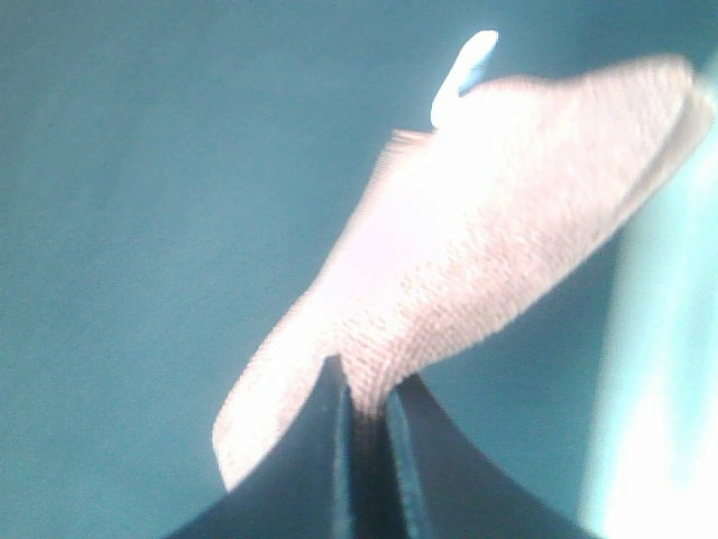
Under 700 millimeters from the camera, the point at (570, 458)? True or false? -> True
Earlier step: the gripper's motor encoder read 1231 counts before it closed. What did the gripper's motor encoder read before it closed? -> 1231 counts
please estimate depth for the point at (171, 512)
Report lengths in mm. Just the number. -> 428
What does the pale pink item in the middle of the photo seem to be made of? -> Woven or knitted fabric
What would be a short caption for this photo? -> Gripper pinching a pale pink cloth
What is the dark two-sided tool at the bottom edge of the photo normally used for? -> It is used to grasp and hold objects.
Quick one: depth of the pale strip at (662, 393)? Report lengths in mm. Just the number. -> 382
